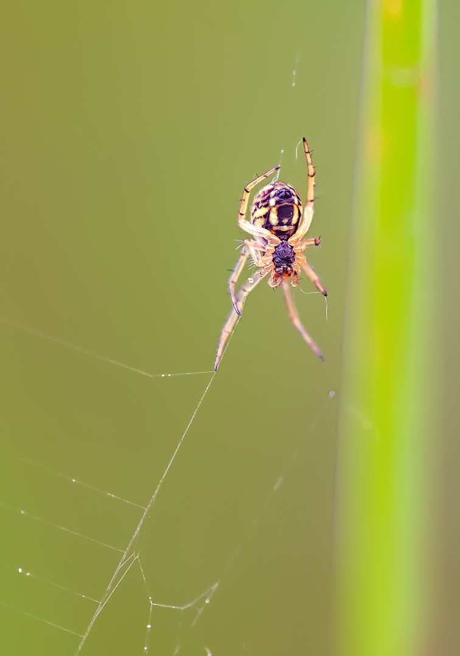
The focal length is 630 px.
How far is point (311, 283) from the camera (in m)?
0.05
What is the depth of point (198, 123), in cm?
4.9
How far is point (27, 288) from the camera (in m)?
0.05
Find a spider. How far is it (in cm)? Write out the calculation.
Position in the image: (273, 247)
Opposite edges: (216, 369), (303, 139)
Span in pixels = sqrt((303 - 216)^2 + (369 - 139)^2) = 246 px
True span: about 1.9 cm
Depth = focal length * true span / span in pixels = 630 * 1.9 / 246 = 4.9 cm
